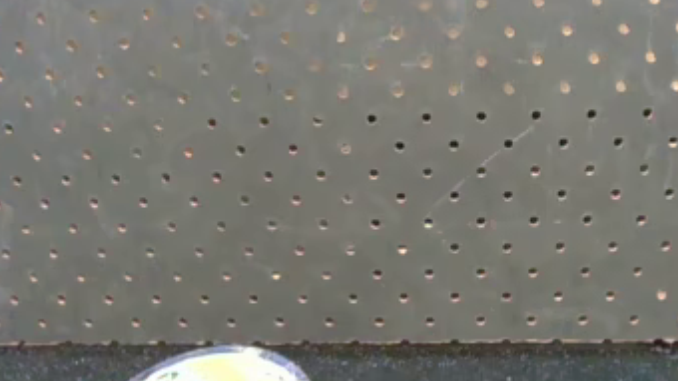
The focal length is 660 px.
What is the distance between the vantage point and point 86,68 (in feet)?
1.055

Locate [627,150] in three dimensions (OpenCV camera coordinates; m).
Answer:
(0.132, -0.018, 0.288)

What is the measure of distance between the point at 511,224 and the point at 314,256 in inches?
3.86

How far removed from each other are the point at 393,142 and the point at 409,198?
0.092ft

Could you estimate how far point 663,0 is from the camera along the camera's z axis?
0.269m

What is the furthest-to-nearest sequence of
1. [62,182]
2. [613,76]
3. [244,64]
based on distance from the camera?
[62,182] > [244,64] > [613,76]

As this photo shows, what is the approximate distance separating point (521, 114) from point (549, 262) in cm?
7.3

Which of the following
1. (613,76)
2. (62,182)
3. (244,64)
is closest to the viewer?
(613,76)

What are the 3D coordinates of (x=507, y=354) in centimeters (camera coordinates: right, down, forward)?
(8.5, 8.2, 31.9)

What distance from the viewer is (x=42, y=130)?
0.333m

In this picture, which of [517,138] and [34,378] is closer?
[517,138]

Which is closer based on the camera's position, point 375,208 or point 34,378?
point 375,208

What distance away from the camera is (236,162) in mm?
321

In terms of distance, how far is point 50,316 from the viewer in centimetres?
35.7

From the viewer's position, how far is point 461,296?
12.58 inches

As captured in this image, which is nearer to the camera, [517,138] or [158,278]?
[517,138]

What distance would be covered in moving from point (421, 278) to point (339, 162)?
0.070m

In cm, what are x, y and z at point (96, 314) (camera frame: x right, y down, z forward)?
(-12.6, 6.5, 35.2)

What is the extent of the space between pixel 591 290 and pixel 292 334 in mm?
153

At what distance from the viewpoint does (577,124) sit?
0.949ft

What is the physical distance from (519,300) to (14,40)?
27.1 cm

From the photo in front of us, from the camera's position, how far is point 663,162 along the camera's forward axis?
0.287m

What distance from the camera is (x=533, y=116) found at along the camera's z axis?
0.292 metres
